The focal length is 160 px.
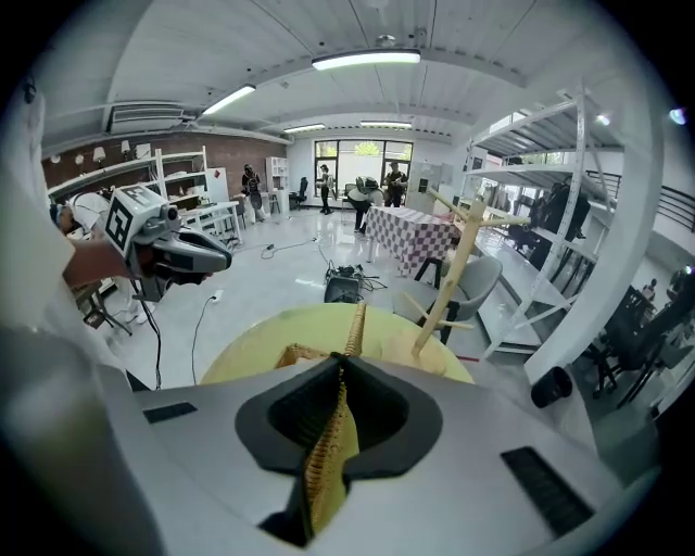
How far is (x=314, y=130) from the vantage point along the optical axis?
444.7cm

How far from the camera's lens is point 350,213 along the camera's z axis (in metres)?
5.09

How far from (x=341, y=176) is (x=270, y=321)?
5.83 meters

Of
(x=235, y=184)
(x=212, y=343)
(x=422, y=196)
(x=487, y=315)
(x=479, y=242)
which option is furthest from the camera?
(x=422, y=196)

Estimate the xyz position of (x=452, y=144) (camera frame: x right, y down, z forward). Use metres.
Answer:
(3.172, -3.814, 3.588)

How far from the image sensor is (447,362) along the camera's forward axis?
0.33 metres

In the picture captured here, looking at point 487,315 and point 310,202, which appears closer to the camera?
point 487,315

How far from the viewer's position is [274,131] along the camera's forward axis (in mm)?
3970

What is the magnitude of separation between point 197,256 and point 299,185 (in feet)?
20.93

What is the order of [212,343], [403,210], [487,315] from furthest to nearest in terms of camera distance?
[403,210] > [487,315] > [212,343]

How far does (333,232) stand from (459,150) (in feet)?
14.69

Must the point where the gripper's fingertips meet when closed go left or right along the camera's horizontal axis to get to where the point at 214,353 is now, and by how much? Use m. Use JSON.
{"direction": "left", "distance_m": 1.003}

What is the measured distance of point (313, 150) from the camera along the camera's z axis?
483.0cm

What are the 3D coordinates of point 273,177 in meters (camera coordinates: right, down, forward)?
(-2.407, -3.222, 4.779)

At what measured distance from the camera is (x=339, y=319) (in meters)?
0.44

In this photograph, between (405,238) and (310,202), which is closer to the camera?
(405,238)

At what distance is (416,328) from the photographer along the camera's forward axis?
0.42 meters

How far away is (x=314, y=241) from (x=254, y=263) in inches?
44.57

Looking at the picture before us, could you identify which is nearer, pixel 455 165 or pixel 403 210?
pixel 403 210

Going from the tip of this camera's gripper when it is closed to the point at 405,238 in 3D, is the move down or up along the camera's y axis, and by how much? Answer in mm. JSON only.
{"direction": "up", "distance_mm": 391}

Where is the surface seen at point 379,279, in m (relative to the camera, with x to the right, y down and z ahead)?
(0.418, 0.072, 1.962)

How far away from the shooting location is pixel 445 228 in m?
1.50

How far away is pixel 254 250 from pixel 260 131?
4.12 m

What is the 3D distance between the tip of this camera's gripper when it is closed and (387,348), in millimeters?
304

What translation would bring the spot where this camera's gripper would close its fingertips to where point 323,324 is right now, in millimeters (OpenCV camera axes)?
(-52, 83, 321)

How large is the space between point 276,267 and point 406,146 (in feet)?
17.22

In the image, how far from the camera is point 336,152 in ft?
15.65
